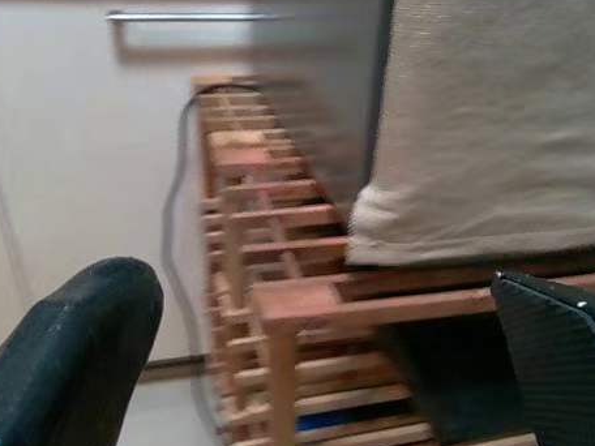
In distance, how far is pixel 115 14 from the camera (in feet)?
2.20

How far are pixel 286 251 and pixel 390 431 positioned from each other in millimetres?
209

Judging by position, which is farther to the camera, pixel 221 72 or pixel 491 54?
pixel 221 72

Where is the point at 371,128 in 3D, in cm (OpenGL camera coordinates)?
(4.9, 6.3, -36.3)

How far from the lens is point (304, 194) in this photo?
52.1cm

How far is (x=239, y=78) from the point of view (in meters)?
0.75

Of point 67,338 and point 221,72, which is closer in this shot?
point 67,338

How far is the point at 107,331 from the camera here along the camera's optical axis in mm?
76

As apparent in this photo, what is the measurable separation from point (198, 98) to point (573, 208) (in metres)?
0.51

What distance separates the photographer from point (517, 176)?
1.122 ft

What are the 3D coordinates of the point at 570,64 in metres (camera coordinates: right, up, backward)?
(0.156, 0.090, -0.309)

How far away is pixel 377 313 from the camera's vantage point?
363 mm

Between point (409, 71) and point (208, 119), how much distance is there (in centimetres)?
42.1

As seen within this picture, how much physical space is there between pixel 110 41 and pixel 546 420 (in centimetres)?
72.1

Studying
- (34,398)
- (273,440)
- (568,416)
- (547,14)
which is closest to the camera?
(34,398)

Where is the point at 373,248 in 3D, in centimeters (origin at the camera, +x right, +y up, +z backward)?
(5.1, -1.8, -36.0)

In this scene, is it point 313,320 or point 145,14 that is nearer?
point 313,320

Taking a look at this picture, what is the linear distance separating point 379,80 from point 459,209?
9.8cm

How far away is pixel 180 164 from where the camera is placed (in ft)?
2.61

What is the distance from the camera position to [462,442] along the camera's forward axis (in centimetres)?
47.8

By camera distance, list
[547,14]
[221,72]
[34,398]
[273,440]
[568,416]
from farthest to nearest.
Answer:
[221,72]
[273,440]
[547,14]
[568,416]
[34,398]

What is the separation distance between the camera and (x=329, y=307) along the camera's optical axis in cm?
36.2
